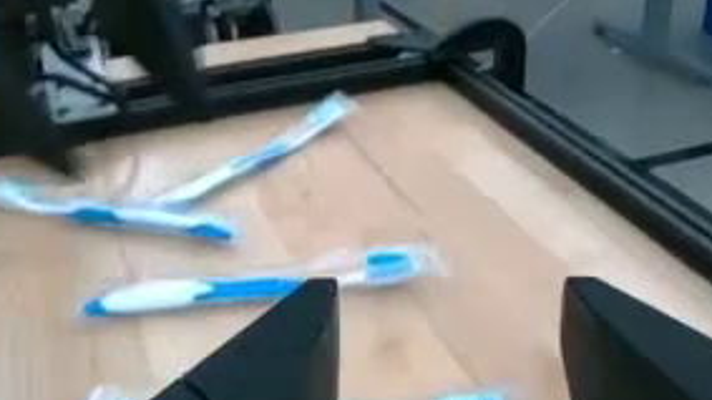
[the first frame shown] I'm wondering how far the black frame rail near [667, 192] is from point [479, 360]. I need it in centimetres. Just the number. 19.0
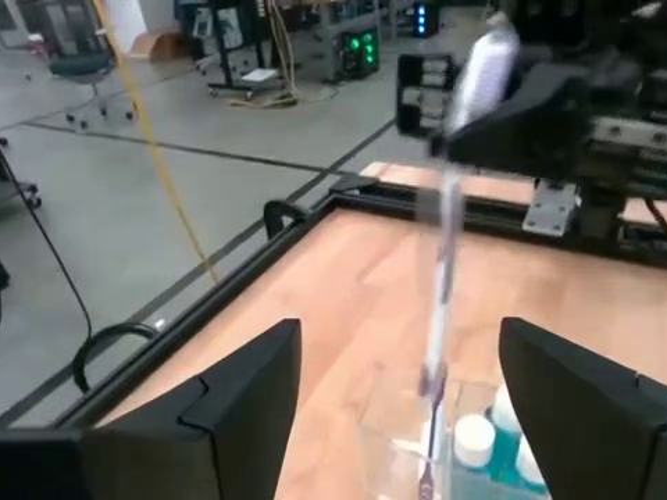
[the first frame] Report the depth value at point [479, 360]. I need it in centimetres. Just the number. 40.3
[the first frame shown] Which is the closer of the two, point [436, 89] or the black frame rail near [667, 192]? black frame rail near [667, 192]
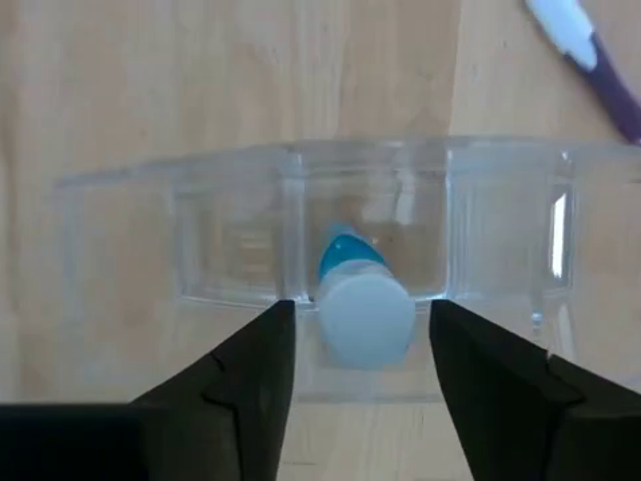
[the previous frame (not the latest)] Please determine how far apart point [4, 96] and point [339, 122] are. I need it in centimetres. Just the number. 372.9
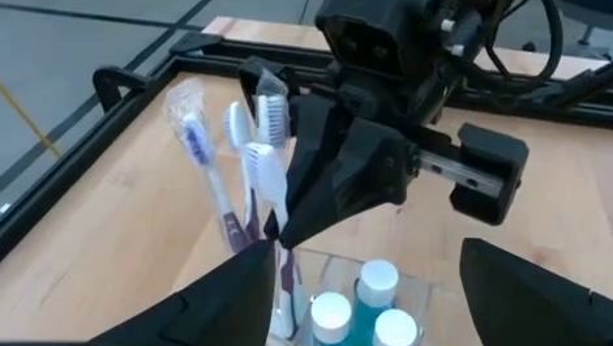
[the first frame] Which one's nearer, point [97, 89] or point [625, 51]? point [97, 89]
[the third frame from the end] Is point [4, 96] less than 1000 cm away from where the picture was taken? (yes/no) Yes.
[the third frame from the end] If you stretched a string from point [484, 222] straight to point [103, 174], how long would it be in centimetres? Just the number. 316.0
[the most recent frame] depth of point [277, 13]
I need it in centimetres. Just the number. 264.0
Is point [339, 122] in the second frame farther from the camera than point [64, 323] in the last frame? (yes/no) Yes.
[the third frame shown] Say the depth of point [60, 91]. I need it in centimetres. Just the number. 18.1
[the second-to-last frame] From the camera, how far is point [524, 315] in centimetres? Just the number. 19.4
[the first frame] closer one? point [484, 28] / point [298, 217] point [298, 217]
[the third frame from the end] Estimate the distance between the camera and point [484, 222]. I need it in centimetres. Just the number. 58.7
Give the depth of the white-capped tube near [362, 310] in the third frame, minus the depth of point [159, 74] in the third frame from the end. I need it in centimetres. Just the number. -536.2
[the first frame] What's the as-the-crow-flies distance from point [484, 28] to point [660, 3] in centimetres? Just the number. 254.0
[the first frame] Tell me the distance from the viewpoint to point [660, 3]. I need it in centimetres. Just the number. 296.7
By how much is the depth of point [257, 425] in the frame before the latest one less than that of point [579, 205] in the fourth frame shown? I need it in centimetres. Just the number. 33.2
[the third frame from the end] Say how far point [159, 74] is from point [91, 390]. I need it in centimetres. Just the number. 581.6
